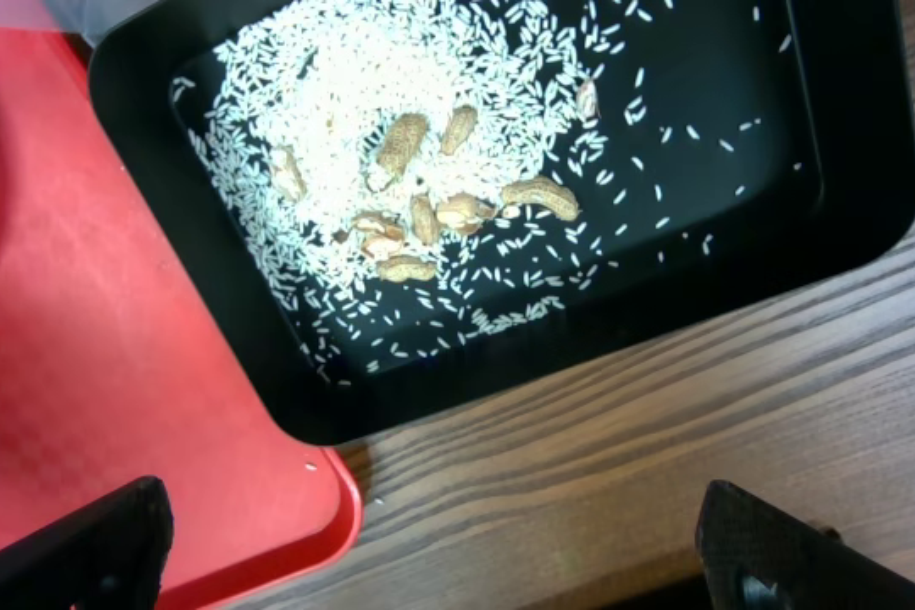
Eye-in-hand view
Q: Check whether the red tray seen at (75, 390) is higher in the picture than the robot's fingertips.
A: Yes.
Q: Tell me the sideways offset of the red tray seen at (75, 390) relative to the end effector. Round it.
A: The side offset from the fingertips to the red tray works out to 19 centimetres left.
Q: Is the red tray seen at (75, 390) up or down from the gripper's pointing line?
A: To aim directly at the red tray seen at (75, 390), the end effector must shift, in its own frame, down.
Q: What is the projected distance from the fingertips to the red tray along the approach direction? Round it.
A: The forward offset of the red tray from the gripper's fingertips along the gripper's axis is 17 centimetres.
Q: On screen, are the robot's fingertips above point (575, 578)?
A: Yes.
